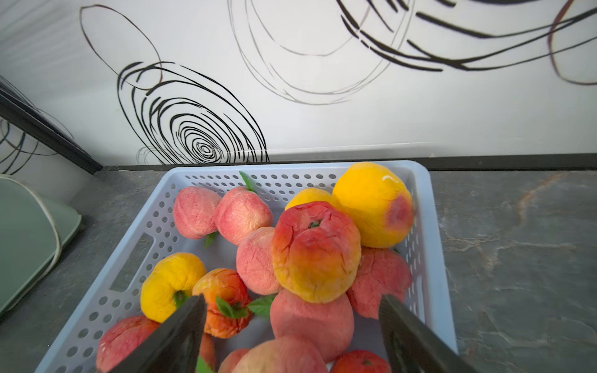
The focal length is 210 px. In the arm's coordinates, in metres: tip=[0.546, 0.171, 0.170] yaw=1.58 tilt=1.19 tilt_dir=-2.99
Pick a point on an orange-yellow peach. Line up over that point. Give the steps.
Orange-yellow peach: at (316, 244)
Going straight down, the gripper lands at: (329, 332)
Offset right in the image ≈ 0.006 m, ignoring height (the point only appears left of the landing spot because of the viewpoint)
Offset up in the image ≈ 0.039 m
Image right, in the arm's axes = (cos(yaw), sin(yaw)) = (cos(1.58), sin(1.58)) = (-0.009, 1.000)
Image up, in the arm's axes = (-sin(yaw), cos(yaw)) = (-1.000, -0.009)
Move = offset right × image right + offset up × image up = 0.006 × (-0.009, 1.000) + 0.039 × (-1.000, -0.009) = (-0.039, 0.006) m
Target = tip + move = (0.546, 0.171) + (-0.039, 0.006) = (0.507, 0.177) m
Length of the move = √((-0.039)² + 0.006²) = 0.039 m
Lined up before moving (within 0.02 m)? 0.039 ≥ 0.02, so no
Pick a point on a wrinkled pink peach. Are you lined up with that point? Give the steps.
Wrinkled pink peach: at (197, 201)
Going straight down, the gripper lands at: (329, 332)
Offset right in the image ≈ -0.164 m
Offset up in the image ≈ 0.143 m
Image right, in the arm's axes = (cos(yaw), sin(yaw)) = (cos(1.58), sin(1.58)) = (-0.009, 1.000)
Image up, in the arm's axes = (-sin(yaw), cos(yaw)) = (-1.000, -0.009)
Move = offset right × image right + offset up × image up = -0.164 × (-0.009, 1.000) + 0.143 × (-1.000, -0.009) = (-0.142, -0.165) m
Target = tip + move = (0.546, 0.171) + (-0.142, -0.165) = (0.404, 0.006) m
Length of the move = √((-0.142)² + (-0.165)²) = 0.218 m
Lined up (within 0.02 m)? 0.218 ≥ 0.02, so no
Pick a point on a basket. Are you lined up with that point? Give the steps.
Basket: at (100, 314)
Going straight down, the gripper lands at: (329, 332)
Offset right in the image ≈ -0.257 m
Offset up in the image ≈ 0.022 m
Image right, in the arm's axes = (cos(yaw), sin(yaw)) = (cos(1.58), sin(1.58)) = (-0.009, 1.000)
Image up, in the arm's axes = (-sin(yaw), cos(yaw)) = (-1.000, -0.009)
Move = offset right × image right + offset up × image up = -0.257 × (-0.009, 1.000) + 0.022 × (-1.000, -0.009) = (-0.020, -0.257) m
Target = tip + move = (0.546, 0.171) + (-0.020, -0.257) = (0.526, -0.086) m
Length of the move = √((-0.020)² + (-0.257)²) = 0.258 m
Lined up (within 0.02 m)? 0.258 ≥ 0.02, so no
